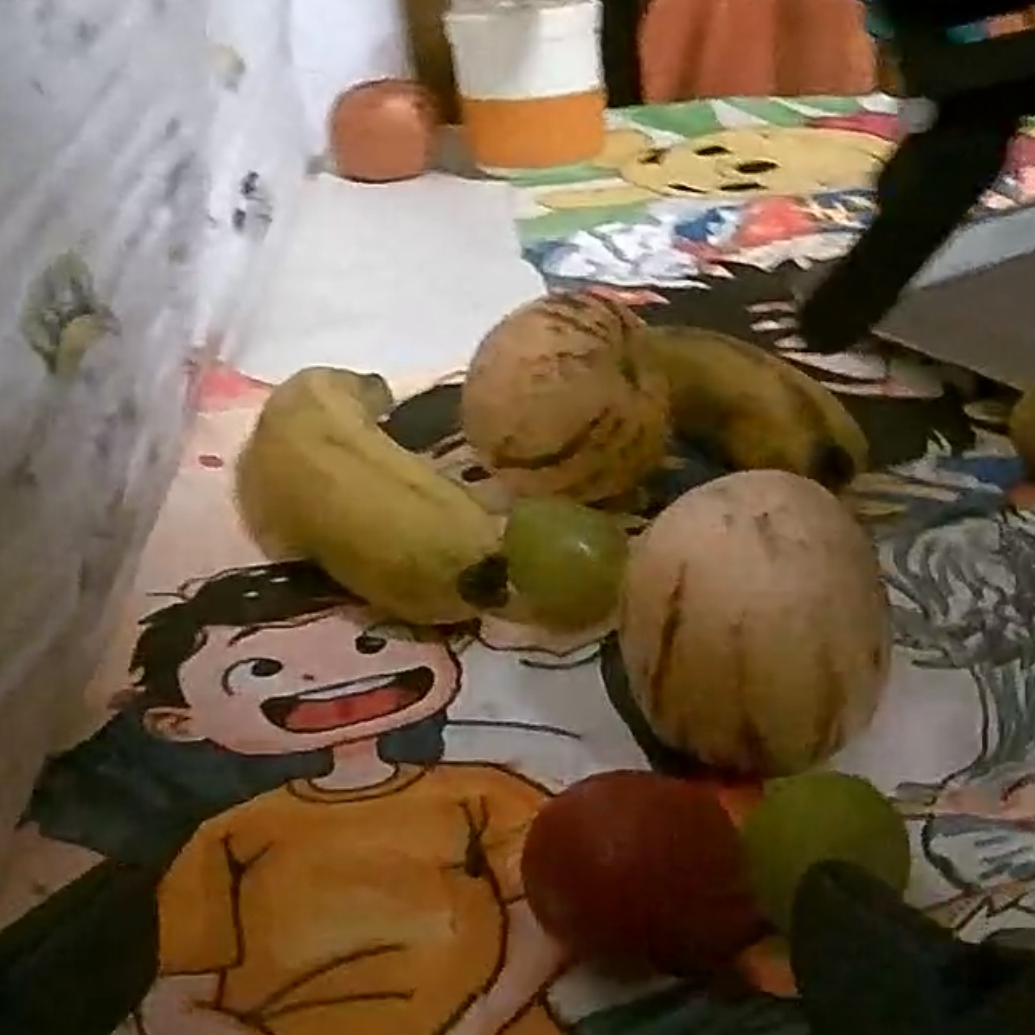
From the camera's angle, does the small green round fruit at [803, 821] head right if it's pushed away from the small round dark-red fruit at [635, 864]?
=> Yes.
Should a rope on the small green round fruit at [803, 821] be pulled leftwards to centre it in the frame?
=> Yes.
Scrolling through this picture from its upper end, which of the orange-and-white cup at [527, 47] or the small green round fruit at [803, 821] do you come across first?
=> The orange-and-white cup.
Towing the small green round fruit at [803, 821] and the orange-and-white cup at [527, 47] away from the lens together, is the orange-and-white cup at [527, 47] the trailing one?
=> No.
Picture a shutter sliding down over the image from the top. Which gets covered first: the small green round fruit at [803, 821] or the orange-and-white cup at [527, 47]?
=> The orange-and-white cup.
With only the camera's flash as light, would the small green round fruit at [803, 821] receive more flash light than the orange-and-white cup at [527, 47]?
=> Yes.
